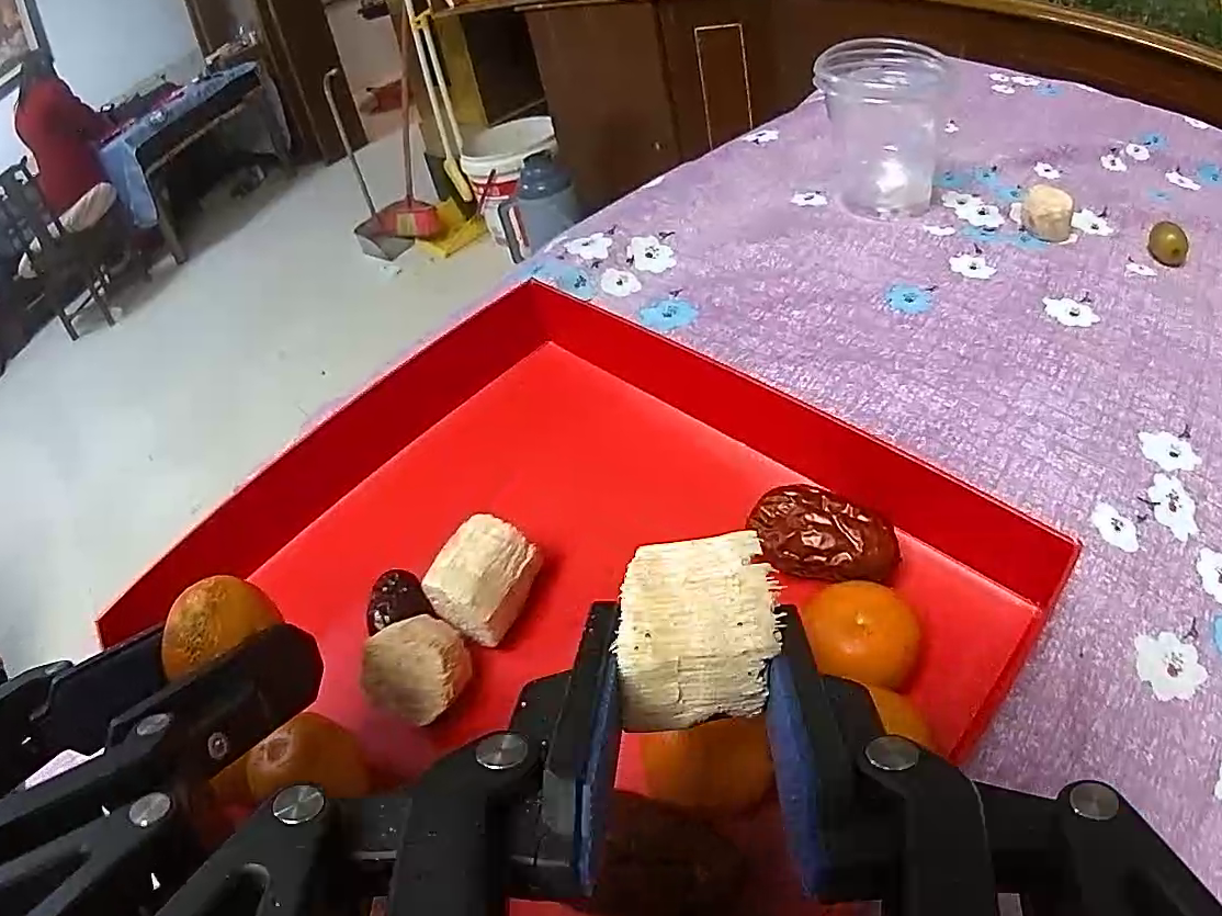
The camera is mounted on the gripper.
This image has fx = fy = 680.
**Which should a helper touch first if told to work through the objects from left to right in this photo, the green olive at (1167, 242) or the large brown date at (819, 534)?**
the large brown date

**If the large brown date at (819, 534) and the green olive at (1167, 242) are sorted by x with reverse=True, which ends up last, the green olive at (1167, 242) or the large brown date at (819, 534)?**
the large brown date

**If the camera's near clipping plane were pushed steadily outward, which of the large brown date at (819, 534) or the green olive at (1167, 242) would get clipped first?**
the large brown date

